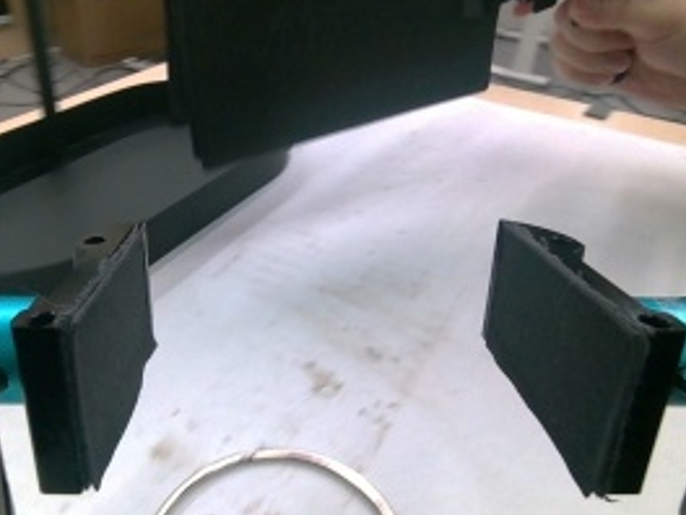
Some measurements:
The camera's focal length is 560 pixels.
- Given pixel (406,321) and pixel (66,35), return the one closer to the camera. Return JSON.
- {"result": "pixel (406,321)"}
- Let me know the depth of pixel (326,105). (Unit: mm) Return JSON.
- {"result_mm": 292}
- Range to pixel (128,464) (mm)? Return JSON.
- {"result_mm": 206}
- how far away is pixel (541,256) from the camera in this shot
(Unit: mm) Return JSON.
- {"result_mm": 96}
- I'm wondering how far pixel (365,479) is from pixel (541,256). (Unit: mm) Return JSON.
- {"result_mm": 148}
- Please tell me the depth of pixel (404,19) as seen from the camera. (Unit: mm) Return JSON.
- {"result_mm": 294}
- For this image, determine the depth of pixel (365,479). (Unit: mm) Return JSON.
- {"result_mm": 215}
